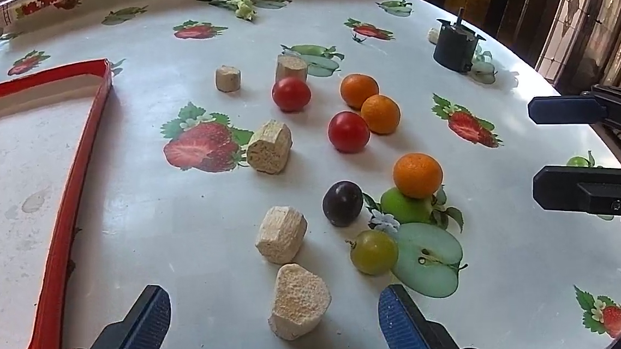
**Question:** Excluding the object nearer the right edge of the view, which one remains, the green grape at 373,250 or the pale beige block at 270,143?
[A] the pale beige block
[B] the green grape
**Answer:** [A] the pale beige block

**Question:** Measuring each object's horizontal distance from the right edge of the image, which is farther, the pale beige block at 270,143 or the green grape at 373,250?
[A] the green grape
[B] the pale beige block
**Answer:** [B] the pale beige block

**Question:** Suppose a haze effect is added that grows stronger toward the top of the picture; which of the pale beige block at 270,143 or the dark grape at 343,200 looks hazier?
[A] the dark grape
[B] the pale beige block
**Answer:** [B] the pale beige block

